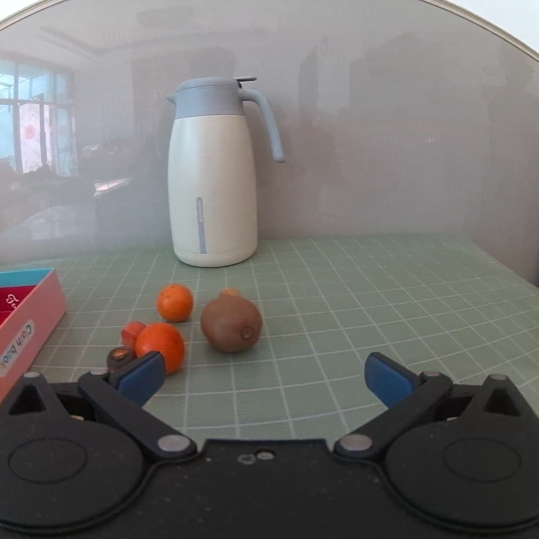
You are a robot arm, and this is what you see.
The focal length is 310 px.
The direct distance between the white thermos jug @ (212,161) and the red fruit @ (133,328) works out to 228 mm.
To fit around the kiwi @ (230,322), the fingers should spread 48 mm.
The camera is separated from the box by 224 mm.
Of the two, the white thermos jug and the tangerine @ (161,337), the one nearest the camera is the tangerine.
